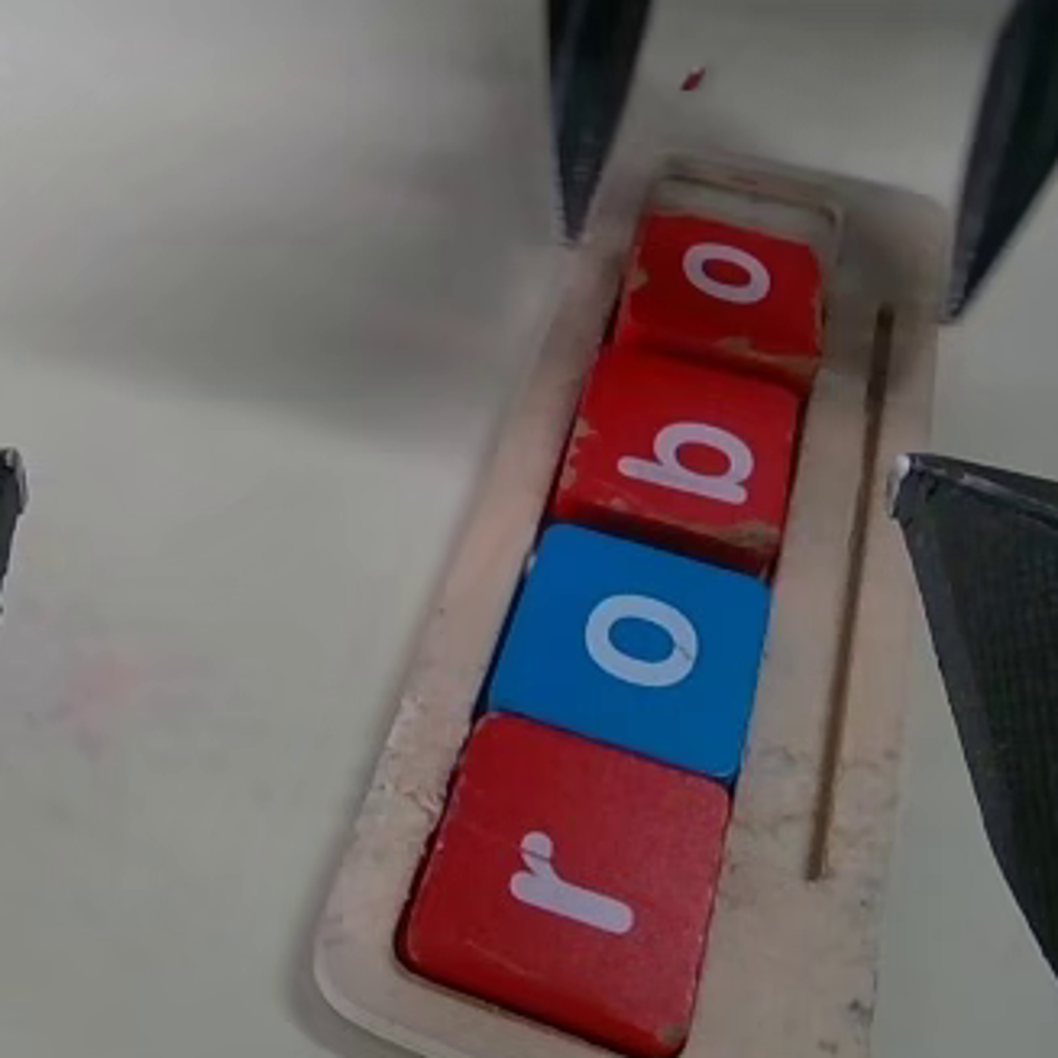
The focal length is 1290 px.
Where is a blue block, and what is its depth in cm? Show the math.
Position in the image: (635, 642)
Opposite edges: (515, 611), (756, 685)
Apparent size = sqrt((756 - 515)**2 + (685 - 611)**2) = 252 px
True size ~ 3.1 cm
Depth = focal length * true size / apparent size = 1290 * 3.1 / 252 = 15.9 cm
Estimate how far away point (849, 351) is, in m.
0.208
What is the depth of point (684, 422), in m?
0.188
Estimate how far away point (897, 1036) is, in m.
0.136
